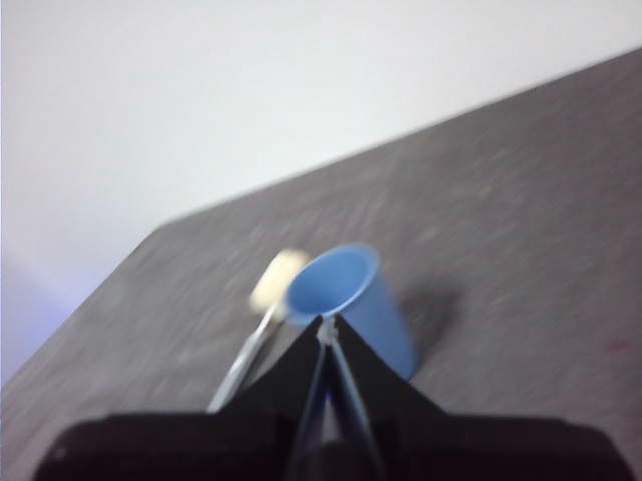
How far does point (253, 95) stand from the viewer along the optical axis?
0.825 meters

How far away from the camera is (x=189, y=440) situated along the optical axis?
0.177 feet

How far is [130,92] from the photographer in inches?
34.91

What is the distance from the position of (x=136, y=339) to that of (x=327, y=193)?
370mm

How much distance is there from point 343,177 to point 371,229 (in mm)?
214

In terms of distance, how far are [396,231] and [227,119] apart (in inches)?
18.60

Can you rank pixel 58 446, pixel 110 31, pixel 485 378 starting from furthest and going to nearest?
pixel 110 31
pixel 485 378
pixel 58 446

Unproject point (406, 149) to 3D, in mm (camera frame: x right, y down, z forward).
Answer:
(127, -147, 742)

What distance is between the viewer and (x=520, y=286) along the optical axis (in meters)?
0.390

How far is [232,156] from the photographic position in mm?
920

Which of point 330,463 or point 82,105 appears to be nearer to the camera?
point 330,463

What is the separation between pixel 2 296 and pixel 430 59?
4.307 ft

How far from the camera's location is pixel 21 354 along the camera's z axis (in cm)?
133.7

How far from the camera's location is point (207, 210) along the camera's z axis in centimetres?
102.4

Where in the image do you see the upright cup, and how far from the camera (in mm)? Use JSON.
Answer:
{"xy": [351, 302], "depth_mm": 308}

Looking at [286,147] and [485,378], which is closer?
[485,378]

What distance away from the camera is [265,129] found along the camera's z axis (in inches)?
33.97

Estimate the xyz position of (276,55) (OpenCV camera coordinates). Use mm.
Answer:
(-89, -312, 768)
